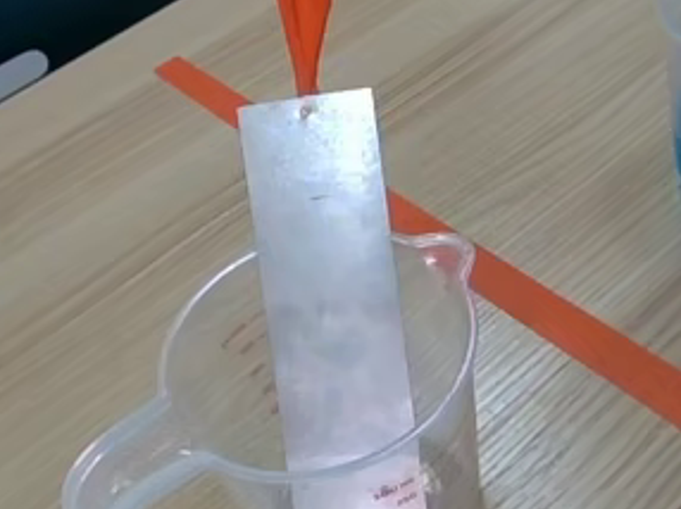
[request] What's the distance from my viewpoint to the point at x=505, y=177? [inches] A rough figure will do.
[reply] approx. 17 inches
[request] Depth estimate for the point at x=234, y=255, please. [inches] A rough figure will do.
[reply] approx. 17 inches
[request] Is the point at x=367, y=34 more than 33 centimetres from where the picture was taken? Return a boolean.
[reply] true
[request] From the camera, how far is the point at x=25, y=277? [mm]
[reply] approx. 463 millimetres
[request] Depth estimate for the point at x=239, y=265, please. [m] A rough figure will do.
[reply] approx. 0.30 metres
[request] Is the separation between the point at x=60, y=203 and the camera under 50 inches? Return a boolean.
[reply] true
